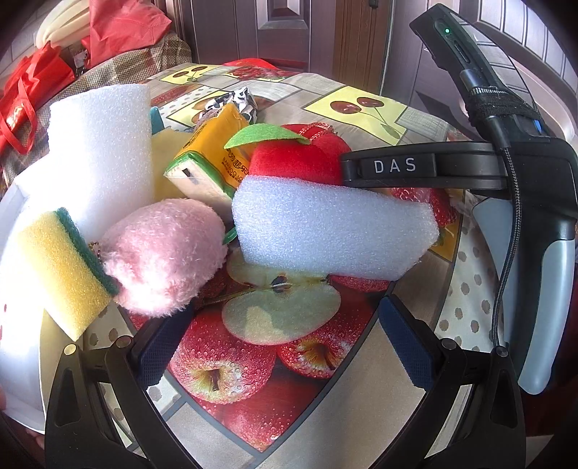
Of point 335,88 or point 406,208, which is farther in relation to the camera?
point 335,88

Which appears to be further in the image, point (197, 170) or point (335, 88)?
point (335, 88)

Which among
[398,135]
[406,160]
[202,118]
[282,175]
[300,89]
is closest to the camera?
[406,160]

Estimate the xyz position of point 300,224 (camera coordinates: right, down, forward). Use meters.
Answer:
(0.006, -0.005, 0.090)

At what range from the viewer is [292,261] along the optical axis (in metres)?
0.104

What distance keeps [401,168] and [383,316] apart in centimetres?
7.2

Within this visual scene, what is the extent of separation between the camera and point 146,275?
0.232 ft

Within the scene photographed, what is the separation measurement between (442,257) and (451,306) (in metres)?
0.036

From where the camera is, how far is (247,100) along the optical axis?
186 mm

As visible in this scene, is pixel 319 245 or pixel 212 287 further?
pixel 212 287

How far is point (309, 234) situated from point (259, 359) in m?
0.065

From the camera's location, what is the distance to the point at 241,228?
95mm

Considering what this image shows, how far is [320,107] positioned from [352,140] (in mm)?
80

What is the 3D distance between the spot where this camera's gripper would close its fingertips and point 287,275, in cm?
1.7

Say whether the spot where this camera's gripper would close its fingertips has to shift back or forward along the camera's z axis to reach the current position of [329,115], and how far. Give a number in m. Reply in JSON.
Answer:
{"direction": "forward", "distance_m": 0.095}

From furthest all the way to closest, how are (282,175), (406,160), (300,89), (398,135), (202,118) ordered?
1. (300,89)
2. (398,135)
3. (202,118)
4. (282,175)
5. (406,160)

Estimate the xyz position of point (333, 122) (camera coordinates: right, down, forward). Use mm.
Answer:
(52, -125, 216)

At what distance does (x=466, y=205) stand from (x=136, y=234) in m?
0.239

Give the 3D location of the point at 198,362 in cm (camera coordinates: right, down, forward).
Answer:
(-4.4, 6.4, 9.4)

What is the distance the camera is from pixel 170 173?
104mm

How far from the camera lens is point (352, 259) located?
0.314ft

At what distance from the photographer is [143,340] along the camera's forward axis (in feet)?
0.213

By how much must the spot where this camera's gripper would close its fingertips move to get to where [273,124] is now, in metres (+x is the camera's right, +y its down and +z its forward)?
(-0.013, -0.154, 0.085)

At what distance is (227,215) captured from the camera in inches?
5.04

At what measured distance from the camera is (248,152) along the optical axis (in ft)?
0.414

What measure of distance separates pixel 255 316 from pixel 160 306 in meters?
0.049

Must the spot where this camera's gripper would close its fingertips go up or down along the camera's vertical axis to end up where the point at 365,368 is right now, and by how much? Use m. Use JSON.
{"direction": "down", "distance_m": 0.031}
